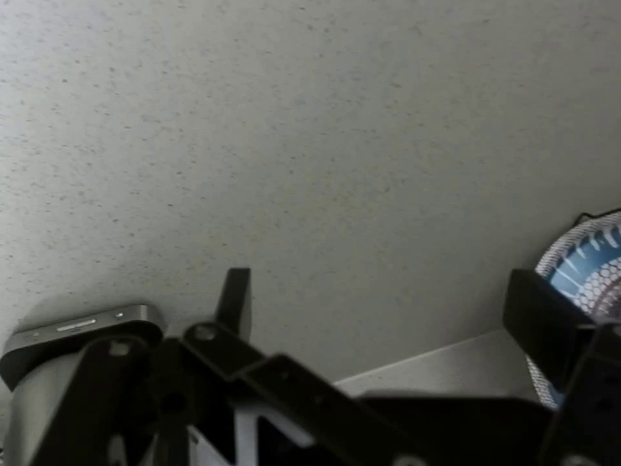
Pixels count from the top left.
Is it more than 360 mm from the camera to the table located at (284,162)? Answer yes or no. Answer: Yes.
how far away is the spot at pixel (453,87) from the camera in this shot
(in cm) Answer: 51.5
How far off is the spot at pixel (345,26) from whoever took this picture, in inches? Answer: 17.5
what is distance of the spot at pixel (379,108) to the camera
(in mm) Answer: 501
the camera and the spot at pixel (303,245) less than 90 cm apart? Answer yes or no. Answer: Yes.
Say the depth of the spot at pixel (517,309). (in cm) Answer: 15.7
